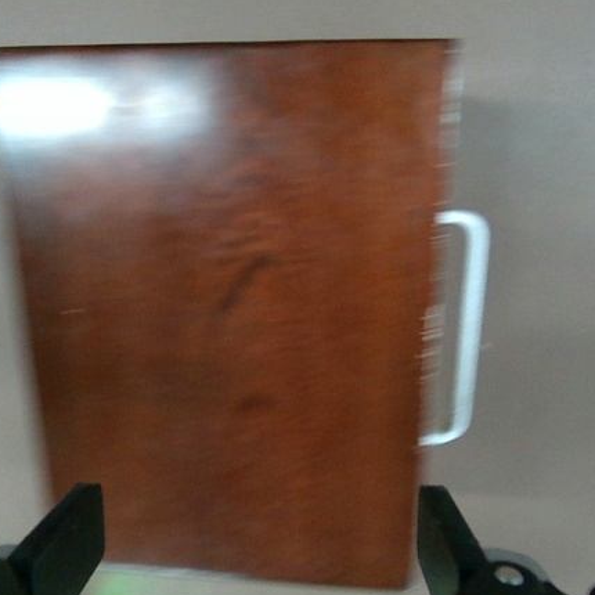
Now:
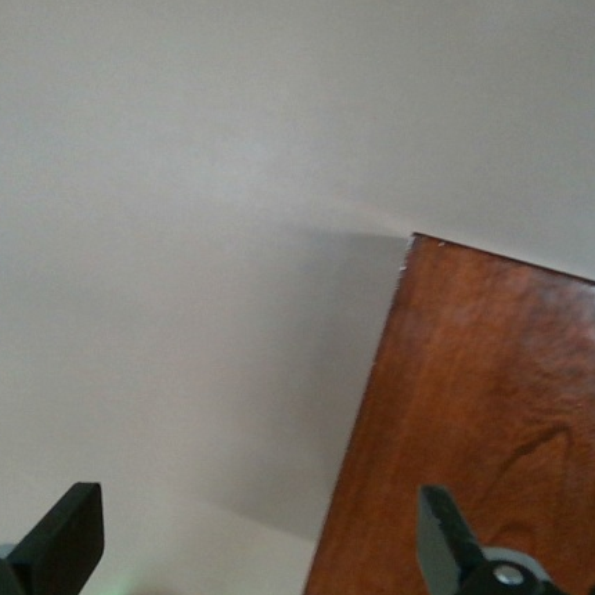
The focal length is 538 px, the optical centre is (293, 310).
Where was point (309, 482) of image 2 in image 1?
hidden
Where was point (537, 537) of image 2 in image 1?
[280, 407]
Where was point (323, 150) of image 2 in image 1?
out of view
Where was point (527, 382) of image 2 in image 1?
[197, 213]
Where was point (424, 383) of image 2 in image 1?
[76, 255]
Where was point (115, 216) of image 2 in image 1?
out of view
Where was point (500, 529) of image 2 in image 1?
[234, 410]
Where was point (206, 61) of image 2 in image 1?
out of view
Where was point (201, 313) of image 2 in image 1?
out of view
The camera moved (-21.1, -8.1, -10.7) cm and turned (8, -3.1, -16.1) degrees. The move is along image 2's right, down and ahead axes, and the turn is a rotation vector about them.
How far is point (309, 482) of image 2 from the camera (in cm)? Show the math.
Match in image 1: hidden, so can't triangulate
Depth ≈ 69.0 cm
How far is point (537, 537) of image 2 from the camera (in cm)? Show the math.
Match in image 1: (280, 407)
Lens distortion: small
Without the rotation = (280, 407) rotated by (-8, 3.1, 16.1) degrees = (271, 482)
Parallax in x = 271 - 537 = -266 px
Pixels from centre = 271 - 293 = -22 px
Depth = (focal length × move right - pixels from centre × move ahead) / parallax = (538 × (-21.1) - (-22) × (-10.7)) / (-266) = (-11351.8 - 235.4) / (-266) = -11587.2 / (-266) = 43.6 cm
